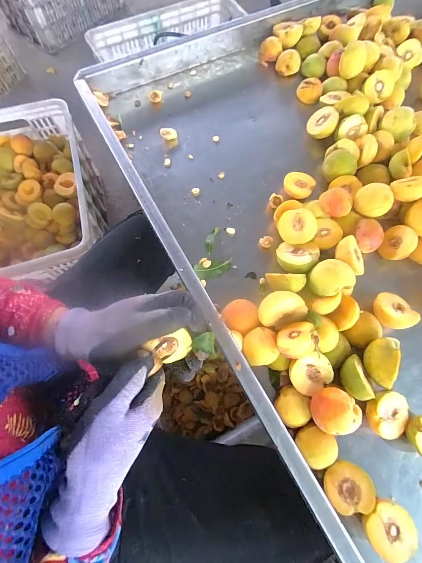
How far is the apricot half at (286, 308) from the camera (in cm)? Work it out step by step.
Endpoints: (257, 310), (308, 310)
True size ≈ 7.3 cm
Apparent size = 308 − 257 = 51 px
Focal length ≈ 270 px
Depth = focal length × true size ÷ apparent size = 270 × 7.3 ÷ 51 = 38.6 cm
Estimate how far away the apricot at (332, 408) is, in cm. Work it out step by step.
Endpoints: (310, 411), (362, 411)
True size ≈ 6.7 cm
Apparent size = 362 − 310 = 52 px
Depth = focal length × true size ÷ apparent size = 270 × 6.7 ÷ 52 = 34.8 cm
